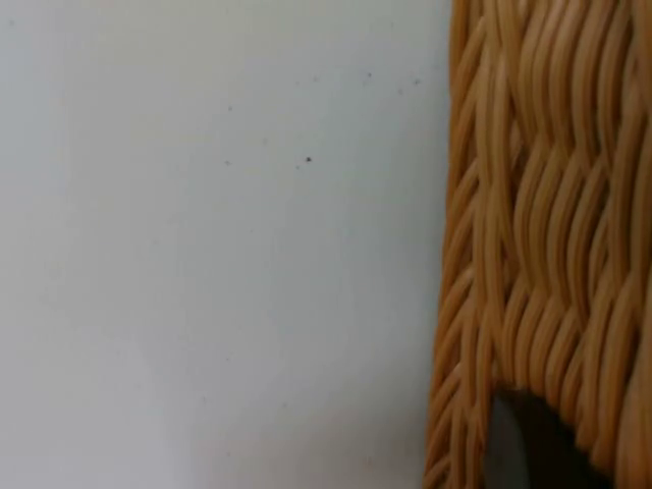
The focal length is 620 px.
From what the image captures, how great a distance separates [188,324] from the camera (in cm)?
15.4

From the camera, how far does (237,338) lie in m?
0.16

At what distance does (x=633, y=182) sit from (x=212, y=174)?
0.310ft

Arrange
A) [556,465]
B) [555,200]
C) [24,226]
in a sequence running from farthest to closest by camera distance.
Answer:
[24,226]
[555,200]
[556,465]

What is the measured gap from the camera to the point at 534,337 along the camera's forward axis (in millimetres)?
112

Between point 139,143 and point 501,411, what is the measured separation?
0.10 m

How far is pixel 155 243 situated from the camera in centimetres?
14.7

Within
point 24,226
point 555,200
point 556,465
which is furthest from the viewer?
point 24,226

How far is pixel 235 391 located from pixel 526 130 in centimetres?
9.8

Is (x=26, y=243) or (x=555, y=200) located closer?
(x=555, y=200)

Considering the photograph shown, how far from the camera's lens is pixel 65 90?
135 mm

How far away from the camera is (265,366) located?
0.544 feet

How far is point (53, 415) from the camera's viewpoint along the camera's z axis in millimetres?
141

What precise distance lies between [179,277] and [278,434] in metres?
0.05

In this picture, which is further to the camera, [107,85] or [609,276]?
[107,85]

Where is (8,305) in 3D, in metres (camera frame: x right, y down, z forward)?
(-0.068, 0.010, 0.134)

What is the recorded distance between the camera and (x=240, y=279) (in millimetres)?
158

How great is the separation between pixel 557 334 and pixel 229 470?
9.9 centimetres

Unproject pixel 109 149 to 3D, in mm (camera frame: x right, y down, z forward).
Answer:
(-49, -24, 140)

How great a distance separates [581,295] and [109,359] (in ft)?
0.34

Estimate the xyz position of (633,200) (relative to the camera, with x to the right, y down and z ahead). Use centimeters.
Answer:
(4.3, -0.8, 8.9)

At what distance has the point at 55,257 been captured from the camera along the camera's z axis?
0.450 ft
